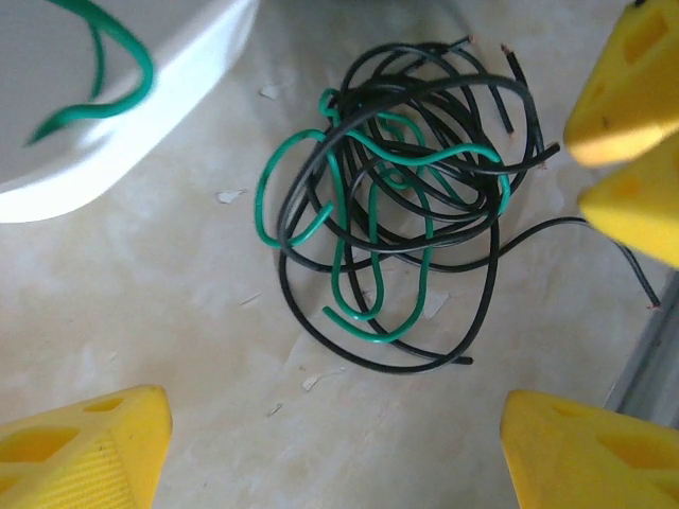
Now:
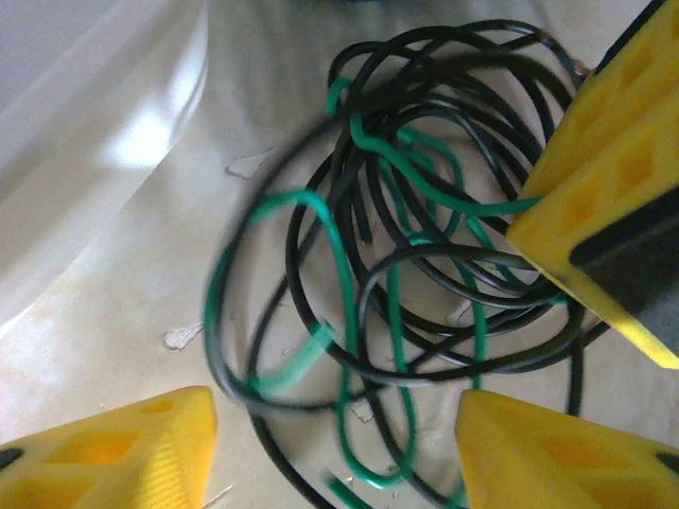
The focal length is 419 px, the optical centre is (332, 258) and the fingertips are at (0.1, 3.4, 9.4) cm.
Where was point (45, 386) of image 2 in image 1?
[140, 218]
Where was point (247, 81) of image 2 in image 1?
[272, 36]
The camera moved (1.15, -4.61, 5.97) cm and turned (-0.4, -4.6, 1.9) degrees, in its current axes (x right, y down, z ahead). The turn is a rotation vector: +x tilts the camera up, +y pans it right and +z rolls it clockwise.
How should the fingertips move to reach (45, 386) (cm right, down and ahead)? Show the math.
Same point in image 1: (140, 218)
Lens distortion: small
Corrected for the turn = (140, 218) rotated by (0.4, 4.6, -1.9) degrees = (178, 222)
Shift in y = 222 - 386 = -164 px
Pixels from centre = 222 - 258 = -36 px
Depth = (focal length * move down - pixels from centre * move ahead) / shift = (419 * (-4.61) - (-36) * 5.97) / (-164) = (-1931.59 - (-214.92)) / (-164) = -1716.67 / (-164) = 10.5 cm
Right of the camera = (x - centre x) * depth / focal length = (45 - 332) * 10.5 / 419 = -7.2 cm
Down from the camera = (y - centre y) * depth / focal length = (386 - 258) * 10.5 / 419 = 3.2 cm
Offset = (right, down, depth) - fingertips = (-7.2, 3.2, 10.5) - (0.1, 3.4, 9.4) = (-7.3, -0.2, 1.1) cm
Is that point where the fingertips would close? no
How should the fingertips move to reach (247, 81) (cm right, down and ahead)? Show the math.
Same point in image 1: (272, 36)
Lens distortion: small
Corrected for the turn = (272, 36) rotated by (0.4, 4.6, -1.9) degrees = (299, 36)
Shift in x = 299 - 247 = 52 px
Pixels from centre = 299 - 332 = -33 px
Depth = (focal length * move right - pixels from centre * move ahead) / shift = (419 * 1.15 - (-33) * 5.97) / 52 = (481.85 - (-197.01)) / 52 = 678.86 / 52 = 13.1 cm
Right of the camera = (x - centre x) * depth / focal length = (247 - 332) * 13.1 / 419 = -2.7 cm
Down from the camera = (y - centre y) * depth / focal length = (81 - 258) * 13.1 / 419 = -5.5 cm
Offset = (right, down, depth) - fingertips = (-2.7, -5.5, 13.1) - (0.1, 3.4, 9.4) = (-2.8, -8.9, 3.7) cm
Is that point where the fingertips would close? no
